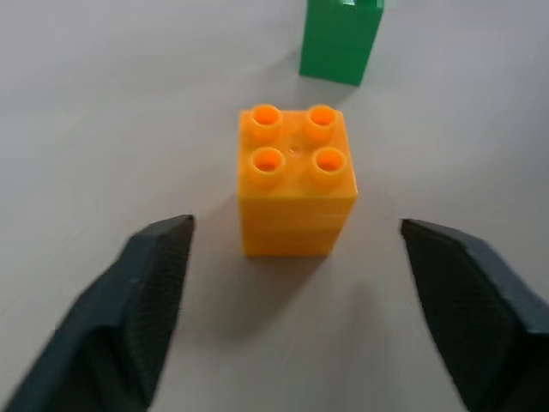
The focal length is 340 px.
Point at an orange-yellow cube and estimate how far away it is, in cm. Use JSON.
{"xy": [298, 192], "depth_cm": 8.7}
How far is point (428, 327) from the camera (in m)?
0.083
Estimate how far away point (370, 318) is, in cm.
10.1
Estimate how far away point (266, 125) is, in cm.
9.0
